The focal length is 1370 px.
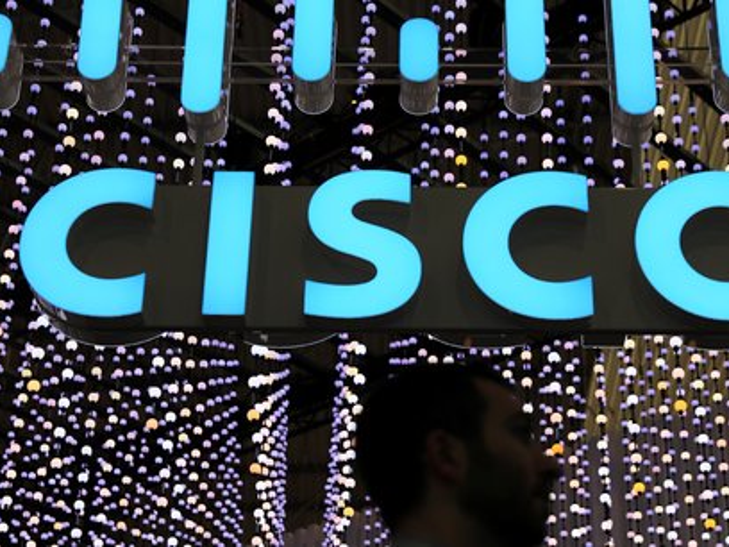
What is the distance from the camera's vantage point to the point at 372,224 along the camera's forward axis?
4144 millimetres

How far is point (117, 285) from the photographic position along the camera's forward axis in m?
4.01

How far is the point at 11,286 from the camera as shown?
1388cm

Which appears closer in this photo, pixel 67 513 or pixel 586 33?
pixel 586 33

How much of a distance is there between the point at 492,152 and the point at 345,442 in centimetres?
336

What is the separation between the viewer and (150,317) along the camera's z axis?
3.96 meters

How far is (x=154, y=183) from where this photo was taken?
4.11m

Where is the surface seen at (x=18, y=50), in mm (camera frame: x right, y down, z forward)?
(-1188, -766, 4782)

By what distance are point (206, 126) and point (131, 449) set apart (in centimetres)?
1195

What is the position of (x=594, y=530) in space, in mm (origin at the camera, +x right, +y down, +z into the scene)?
(2920, 3263, 17333)

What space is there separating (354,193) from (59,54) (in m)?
1.24

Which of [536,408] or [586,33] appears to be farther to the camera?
[536,408]

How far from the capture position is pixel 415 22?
4685 millimetres

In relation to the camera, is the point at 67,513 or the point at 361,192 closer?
the point at 361,192

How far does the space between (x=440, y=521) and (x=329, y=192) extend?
2.55 meters

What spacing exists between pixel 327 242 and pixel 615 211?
0.85m

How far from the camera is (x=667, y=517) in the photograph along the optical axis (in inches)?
601

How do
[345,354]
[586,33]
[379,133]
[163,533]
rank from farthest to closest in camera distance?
[163,533] > [345,354] > [379,133] > [586,33]

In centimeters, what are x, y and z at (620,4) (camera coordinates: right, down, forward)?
(87, -91, 460)

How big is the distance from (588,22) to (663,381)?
3739 millimetres

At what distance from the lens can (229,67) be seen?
4582mm

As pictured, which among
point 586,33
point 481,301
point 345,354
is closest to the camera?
point 481,301

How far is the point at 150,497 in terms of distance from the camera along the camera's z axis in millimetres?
18613
